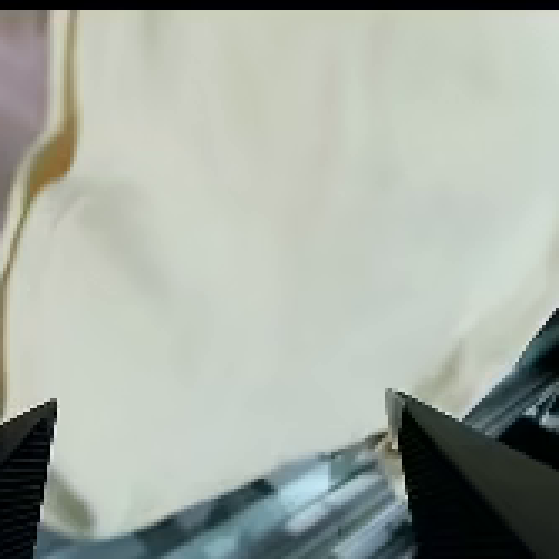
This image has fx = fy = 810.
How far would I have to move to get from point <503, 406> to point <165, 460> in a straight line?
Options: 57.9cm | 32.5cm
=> 57.9cm
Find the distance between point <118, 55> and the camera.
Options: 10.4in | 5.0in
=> 10.4in
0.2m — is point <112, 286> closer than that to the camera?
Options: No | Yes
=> No
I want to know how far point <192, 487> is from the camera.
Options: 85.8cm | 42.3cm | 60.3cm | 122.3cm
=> 42.3cm
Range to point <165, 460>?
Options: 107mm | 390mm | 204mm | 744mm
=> 390mm
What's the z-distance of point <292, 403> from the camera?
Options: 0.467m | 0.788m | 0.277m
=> 0.467m
